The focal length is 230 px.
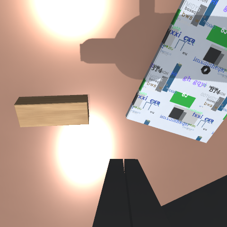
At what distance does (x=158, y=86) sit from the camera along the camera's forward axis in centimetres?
30.4

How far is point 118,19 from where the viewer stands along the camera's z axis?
0.871 feet

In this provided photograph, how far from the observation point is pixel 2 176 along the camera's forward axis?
0.384 metres

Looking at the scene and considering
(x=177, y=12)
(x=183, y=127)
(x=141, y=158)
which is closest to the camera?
(x=177, y=12)

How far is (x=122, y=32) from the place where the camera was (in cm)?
27.4

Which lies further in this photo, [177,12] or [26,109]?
[26,109]

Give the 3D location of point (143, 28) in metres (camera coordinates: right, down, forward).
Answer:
(0.036, -0.102, 0.273)

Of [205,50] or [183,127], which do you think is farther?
[183,127]

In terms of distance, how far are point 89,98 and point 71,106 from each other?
1.27 inches

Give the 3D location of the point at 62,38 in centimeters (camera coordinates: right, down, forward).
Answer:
(-6.2, -9.0, 27.3)

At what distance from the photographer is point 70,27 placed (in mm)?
266

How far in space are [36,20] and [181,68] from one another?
18.6 cm

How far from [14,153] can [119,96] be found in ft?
0.630

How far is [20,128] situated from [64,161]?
0.292 feet

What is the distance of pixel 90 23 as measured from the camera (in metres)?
0.265

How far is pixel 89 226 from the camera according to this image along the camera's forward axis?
473mm

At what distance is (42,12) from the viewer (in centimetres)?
25.6
